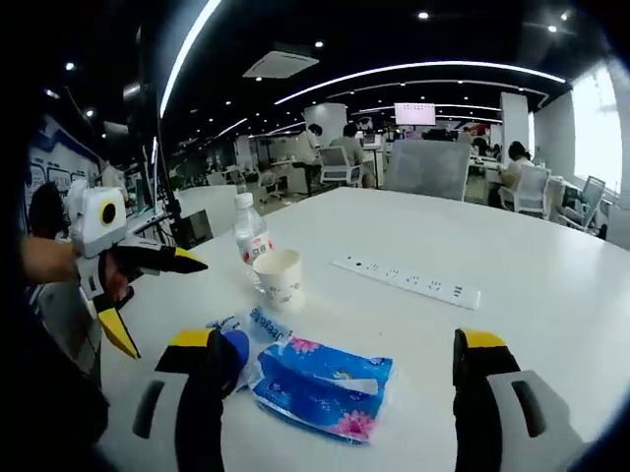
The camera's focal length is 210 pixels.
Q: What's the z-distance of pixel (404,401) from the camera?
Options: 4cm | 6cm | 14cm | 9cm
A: 14cm
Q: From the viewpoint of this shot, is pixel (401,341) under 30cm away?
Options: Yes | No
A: Yes
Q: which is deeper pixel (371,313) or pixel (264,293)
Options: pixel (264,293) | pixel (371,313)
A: pixel (264,293)
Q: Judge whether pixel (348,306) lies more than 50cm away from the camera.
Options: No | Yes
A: No
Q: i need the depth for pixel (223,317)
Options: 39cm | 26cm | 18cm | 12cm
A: 26cm
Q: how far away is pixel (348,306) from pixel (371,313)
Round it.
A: 3cm.
